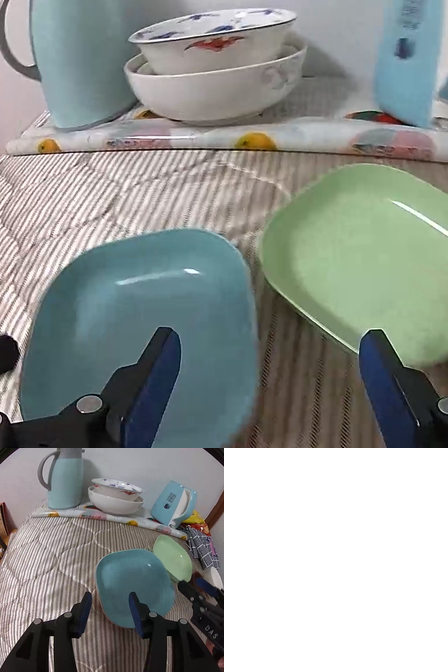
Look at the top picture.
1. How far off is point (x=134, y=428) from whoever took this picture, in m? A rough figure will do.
About 0.07 metres.
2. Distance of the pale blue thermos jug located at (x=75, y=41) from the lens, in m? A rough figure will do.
About 0.35 metres.
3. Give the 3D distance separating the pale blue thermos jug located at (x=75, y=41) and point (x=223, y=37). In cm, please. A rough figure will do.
About 19 centimetres.
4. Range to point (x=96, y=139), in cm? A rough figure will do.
About 37 centimetres.
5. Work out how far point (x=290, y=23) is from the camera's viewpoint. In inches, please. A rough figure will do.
About 12 inches.
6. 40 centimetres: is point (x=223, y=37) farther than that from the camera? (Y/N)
N.
